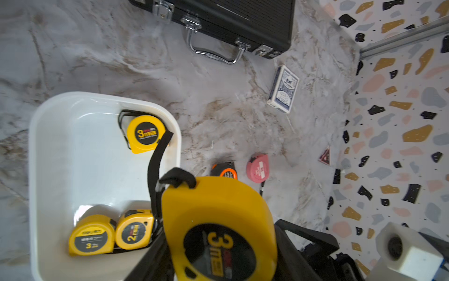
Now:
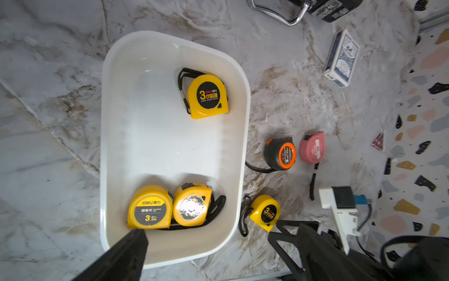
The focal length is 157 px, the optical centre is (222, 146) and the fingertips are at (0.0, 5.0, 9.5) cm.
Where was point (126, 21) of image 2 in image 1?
[65, 70]
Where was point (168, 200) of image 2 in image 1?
[110, 228]
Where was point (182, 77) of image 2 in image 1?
[122, 117]
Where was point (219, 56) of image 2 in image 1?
[147, 105]
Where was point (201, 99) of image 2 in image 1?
[139, 137]
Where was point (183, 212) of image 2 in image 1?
[125, 237]
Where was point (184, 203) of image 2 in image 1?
[125, 229]
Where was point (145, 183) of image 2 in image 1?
[88, 213]
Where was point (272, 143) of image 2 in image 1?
[216, 168]
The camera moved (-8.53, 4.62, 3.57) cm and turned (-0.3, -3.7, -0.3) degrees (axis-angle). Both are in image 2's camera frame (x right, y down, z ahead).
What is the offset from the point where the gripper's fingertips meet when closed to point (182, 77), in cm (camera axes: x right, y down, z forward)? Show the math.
Same point in image 1: (122, 117)
Lens distortion: small
With the camera's turn undone = (122, 117) rotated by (0.3, 3.7, 0.3) degrees = (136, 117)
Parallax in x = 136 - 182 = -46 px
Pixels from centre = 136 - 222 = -86 px
Depth = (focal length * move right - pixels from centre * move ahead) / parallax = (157 * (-8.53) - (-86) * 3.57) / (-46) = (-1339.21 - (-307.02)) / (-46) = -1032.19 / (-46) = 22.4 cm
Right of the camera ≈ -5.7 cm
Down from the camera ≈ -9.1 cm
From the fingertips = (right, down, depth) - fingertips = (-5.7, -9.1, 22.4) - (0.0, 5.0, 9.5) = (-5.7, -14.1, 12.9) cm
Between the fingers? no
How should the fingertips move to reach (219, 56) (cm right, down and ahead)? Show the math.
Same point in image 1: (147, 105)
Lens distortion: small
With the camera's turn undone = (147, 105) rotated by (0.3, 3.7, 0.3) degrees = (159, 105)
Parallax in x = 159 - 219 = -60 px
Pixels from centre = 159 - 222 = -63 px
Depth = (focal length * move right - pixels from centre * move ahead) / parallax = (157 * (-8.53) - (-63) * 3.57) / (-60) = (-1339.21 - (-224.91)) / (-60) = -1114.3 / (-60) = 18.6 cm
Right of the camera ≈ -0.3 cm
Down from the camera ≈ -9.9 cm
From the fingertips = (right, down, depth) - fingertips = (-0.3, -9.9, 18.6) - (0.0, 5.0, 9.5) = (-0.3, -14.9, 9.1) cm
Between the fingers? no
